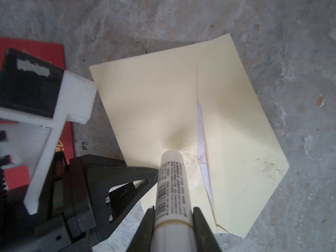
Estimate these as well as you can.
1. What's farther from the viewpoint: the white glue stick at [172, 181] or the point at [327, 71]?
The point at [327, 71] is the more distant one.
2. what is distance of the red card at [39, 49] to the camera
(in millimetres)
158 mm, roughly.
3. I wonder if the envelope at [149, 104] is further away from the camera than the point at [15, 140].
Yes
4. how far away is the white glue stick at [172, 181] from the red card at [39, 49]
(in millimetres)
That's roughly 190 mm.
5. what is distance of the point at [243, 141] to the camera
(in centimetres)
It's about 14.8 cm away.
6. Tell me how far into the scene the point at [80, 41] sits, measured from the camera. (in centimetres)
15.2 cm or so.
